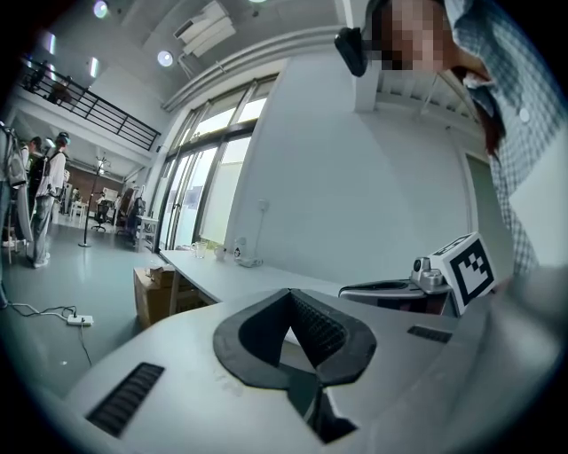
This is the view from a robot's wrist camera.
Q1. Order the cups at x=221, y=253 and the table at x=223, y=279 by distance to the camera: which is closest?
A1. The table.

Q2. distance from the cups at x=221, y=253 to the table at x=223, y=279? I need it in cm. Roughly is fine.
A2. 38 cm or so.

Q3. Give the depth of the spot at pixel x=302, y=262 relative to the camera. I need it in cm. Roughly is fine.
A3. Looks like 100 cm.

Q4. More than 120 cm between the camera and the spot at pixel x=237, y=174? Return a boolean.
A4. True

Q5. Estimate how far from the lens the spot at pixel x=241, y=120 is. I need it in cm. Roughly is fine.
A5. That's 206 cm.

Q6. Please report the distance between the lens and the spot at pixel x=223, y=129. I need it in cm. Roughly is fine.
A6. Approximately 202 cm.

Q7. Figure out whether the spot at pixel x=260, y=179 or the spot at pixel x=309, y=212 is nearer the camera.
A7. It's the spot at pixel x=309, y=212.

Q8. From the camera, how far is the spot at pixel x=316, y=136? I need it in cm. Roughly is fine.
A8. The camera is 112 cm from the spot at pixel x=316, y=136.

